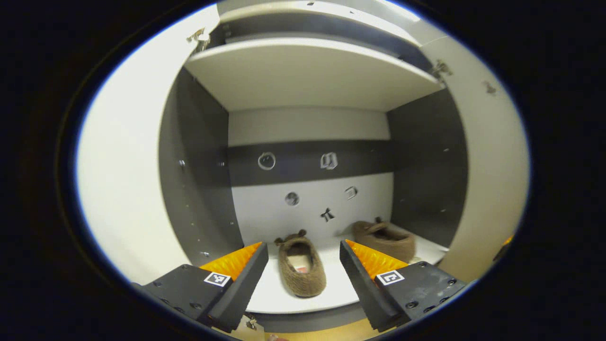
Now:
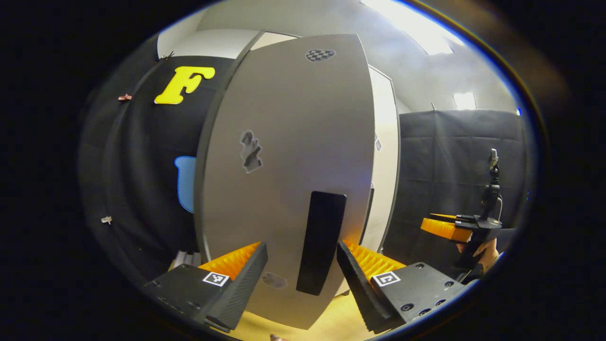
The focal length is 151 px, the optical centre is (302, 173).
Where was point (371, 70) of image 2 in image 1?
[376, 15]
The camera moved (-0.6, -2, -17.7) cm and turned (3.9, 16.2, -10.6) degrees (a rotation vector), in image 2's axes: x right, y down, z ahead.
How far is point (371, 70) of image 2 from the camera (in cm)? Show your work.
Match in image 1: (376, 15)
Lens distortion: too large to triangulate
Depth by eye ~ 40.4 cm
